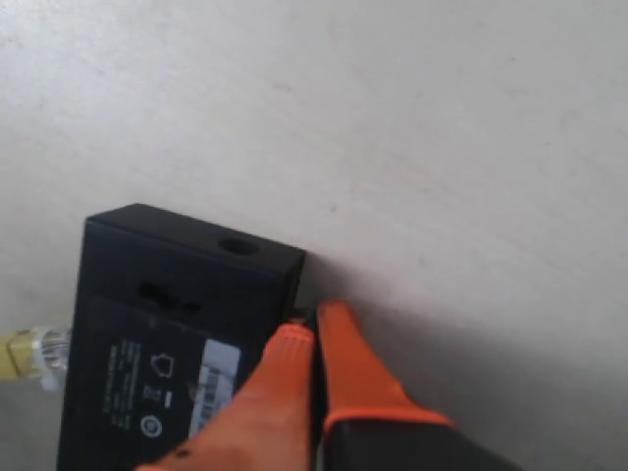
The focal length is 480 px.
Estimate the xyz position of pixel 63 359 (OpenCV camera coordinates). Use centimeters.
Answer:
(-7.0, 4.1, 13.8)

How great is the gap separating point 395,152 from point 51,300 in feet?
0.374

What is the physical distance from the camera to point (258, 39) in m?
0.120

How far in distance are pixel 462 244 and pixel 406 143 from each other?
2.8cm

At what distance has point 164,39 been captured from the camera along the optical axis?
0.126m

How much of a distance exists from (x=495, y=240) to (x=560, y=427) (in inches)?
1.97

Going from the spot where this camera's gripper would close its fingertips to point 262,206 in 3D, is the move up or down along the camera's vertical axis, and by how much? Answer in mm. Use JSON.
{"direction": "up", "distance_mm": 36}

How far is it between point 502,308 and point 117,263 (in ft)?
0.296

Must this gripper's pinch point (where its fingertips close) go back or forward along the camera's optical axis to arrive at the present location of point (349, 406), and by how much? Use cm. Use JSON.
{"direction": "back", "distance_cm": 4.5}

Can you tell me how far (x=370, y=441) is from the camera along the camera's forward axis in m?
0.065

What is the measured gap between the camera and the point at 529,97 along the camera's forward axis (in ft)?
0.356

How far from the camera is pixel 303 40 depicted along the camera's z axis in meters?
0.118

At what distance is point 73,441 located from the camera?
114mm

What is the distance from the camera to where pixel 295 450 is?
63 millimetres

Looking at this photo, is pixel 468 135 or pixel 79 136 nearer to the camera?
pixel 468 135

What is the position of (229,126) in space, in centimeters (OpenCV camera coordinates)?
(-2.2, -2.3, 12.6)

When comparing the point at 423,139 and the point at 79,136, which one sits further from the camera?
the point at 79,136

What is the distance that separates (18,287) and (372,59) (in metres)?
0.128

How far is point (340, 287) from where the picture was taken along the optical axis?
0.128m

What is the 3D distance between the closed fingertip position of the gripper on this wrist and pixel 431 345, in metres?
0.029

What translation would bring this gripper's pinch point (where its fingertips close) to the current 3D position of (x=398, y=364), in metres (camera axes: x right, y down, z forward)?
(0.021, 0.006, 0.008)

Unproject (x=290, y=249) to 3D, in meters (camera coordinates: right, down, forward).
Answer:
(-0.005, 0.008, 0.118)

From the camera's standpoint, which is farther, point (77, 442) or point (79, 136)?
point (79, 136)

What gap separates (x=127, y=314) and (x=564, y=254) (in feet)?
0.326

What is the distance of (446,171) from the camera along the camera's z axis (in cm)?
11.6
